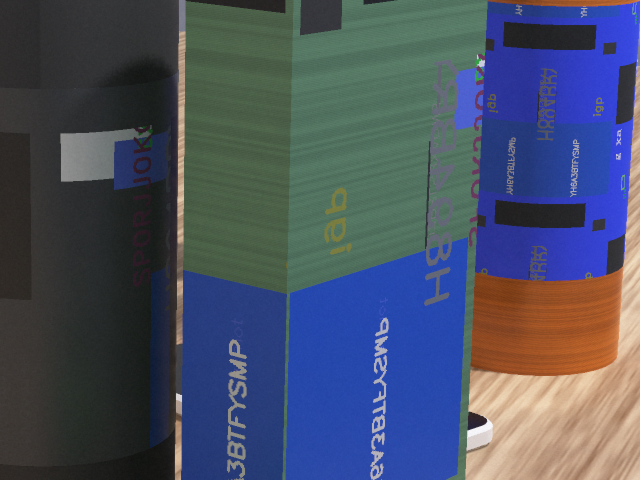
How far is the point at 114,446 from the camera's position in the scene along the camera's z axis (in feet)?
1.853

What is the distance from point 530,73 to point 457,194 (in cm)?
18.6

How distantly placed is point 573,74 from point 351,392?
24.6cm

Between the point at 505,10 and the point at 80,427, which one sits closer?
the point at 80,427

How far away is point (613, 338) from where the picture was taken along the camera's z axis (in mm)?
802

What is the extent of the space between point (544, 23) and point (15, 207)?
28.3 cm

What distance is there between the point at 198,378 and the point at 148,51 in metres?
0.093

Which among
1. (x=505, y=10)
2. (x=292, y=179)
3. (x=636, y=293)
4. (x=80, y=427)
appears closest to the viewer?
(x=292, y=179)

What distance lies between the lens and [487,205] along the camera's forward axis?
0.776 meters

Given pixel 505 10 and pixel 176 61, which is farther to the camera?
pixel 505 10

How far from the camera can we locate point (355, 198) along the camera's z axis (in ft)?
1.776

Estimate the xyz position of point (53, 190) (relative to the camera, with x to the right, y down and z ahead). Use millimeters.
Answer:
(-74, -14, 540)

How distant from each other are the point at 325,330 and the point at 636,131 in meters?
0.821

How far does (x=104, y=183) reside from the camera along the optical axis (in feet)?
1.786

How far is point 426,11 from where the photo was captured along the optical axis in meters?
0.554

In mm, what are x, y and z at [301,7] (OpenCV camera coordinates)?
(-5, -61, 507)

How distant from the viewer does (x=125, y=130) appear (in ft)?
1.787

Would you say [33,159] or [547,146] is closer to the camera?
[33,159]

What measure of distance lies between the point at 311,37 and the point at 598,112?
10.86 inches

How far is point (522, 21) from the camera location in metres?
0.754

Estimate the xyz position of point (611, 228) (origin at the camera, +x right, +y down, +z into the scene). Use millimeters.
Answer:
(118, -5, 784)

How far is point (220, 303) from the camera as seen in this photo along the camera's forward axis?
539mm

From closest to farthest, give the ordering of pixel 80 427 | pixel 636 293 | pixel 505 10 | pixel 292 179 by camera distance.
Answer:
pixel 292 179 → pixel 80 427 → pixel 505 10 → pixel 636 293
